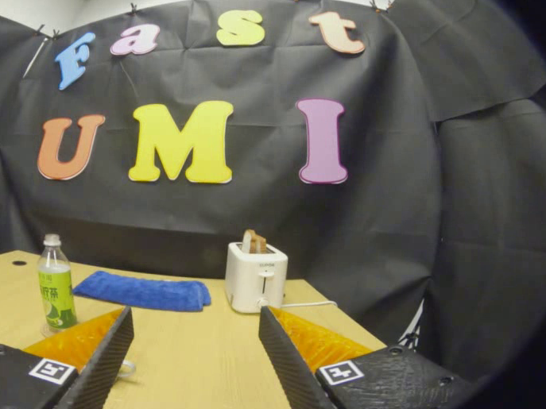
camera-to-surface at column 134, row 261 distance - 79.1 centimetres
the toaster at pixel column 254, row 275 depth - 56.1 centimetres
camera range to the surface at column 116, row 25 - 82.8 centimetres
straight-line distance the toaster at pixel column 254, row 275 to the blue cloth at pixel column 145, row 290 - 32.2 centimetres
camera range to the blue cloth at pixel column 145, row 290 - 61.8 centimetres
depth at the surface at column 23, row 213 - 72.3 centimetres
